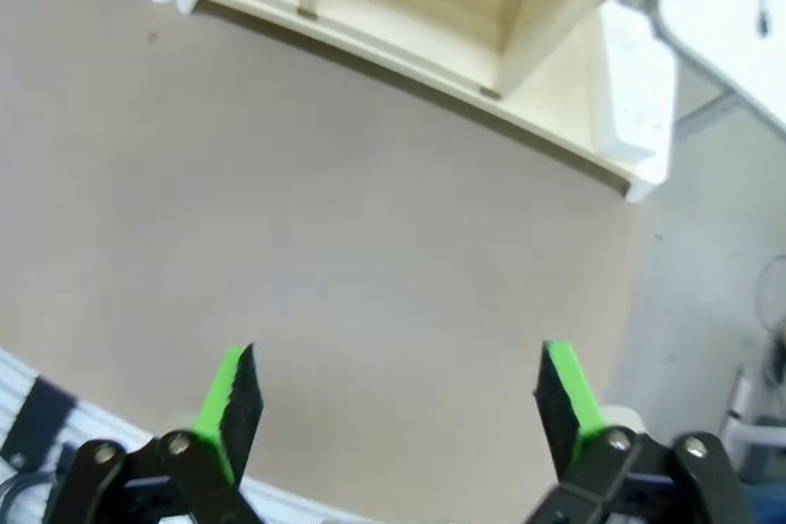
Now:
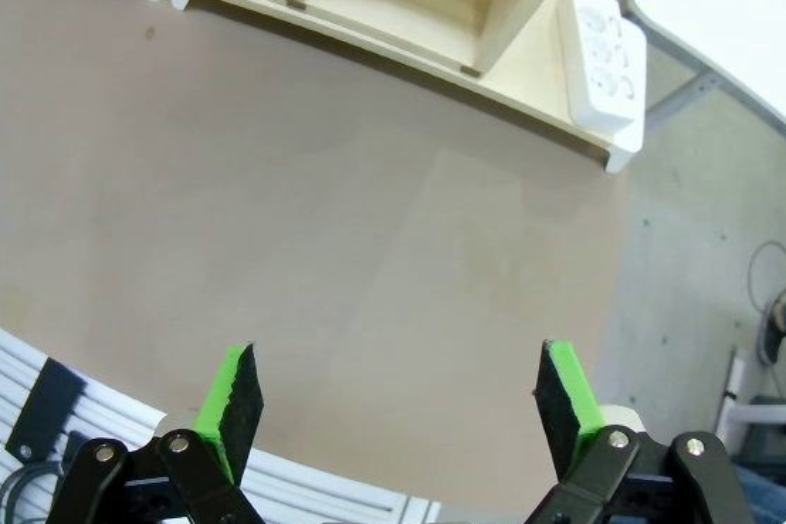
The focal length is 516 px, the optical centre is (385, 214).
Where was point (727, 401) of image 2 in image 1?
[730, 420]
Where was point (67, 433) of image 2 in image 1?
[60, 444]
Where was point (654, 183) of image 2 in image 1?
[670, 198]
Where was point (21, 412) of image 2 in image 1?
[16, 420]
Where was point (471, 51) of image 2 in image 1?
[492, 72]
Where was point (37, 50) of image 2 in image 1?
[35, 52]
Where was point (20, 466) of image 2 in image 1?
[14, 473]
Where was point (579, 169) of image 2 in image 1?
[598, 196]
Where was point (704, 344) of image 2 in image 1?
[711, 363]
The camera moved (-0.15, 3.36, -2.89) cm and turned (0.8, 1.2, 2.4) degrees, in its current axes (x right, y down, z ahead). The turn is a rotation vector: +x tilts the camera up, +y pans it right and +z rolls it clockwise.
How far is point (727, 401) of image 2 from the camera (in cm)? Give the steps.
Match in image 1: (730, 420)
Lens distortion: too large to triangulate
Depth: about 153.2 cm
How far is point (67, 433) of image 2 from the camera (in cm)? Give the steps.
Match in image 1: (60, 444)
Lens distortion: too large to triangulate
Depth: about 50.4 cm
